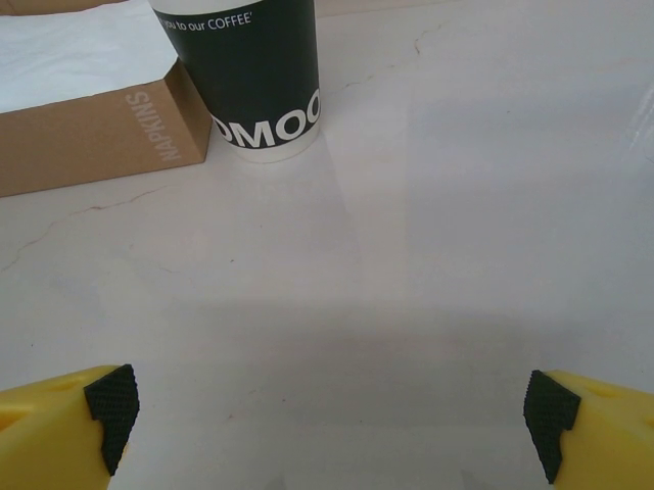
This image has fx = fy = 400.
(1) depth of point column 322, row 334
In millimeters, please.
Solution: Approximately 172 millimeters.
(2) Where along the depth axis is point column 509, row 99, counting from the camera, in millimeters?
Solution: Approximately 255 millimeters.
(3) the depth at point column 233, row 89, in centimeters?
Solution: Approximately 20.5 centimeters.
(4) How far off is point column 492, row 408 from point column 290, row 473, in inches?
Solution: Approximately 3.0 inches.
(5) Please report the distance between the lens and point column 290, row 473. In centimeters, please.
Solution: Approximately 14.1 centimeters.
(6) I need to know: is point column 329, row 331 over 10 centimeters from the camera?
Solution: Yes.
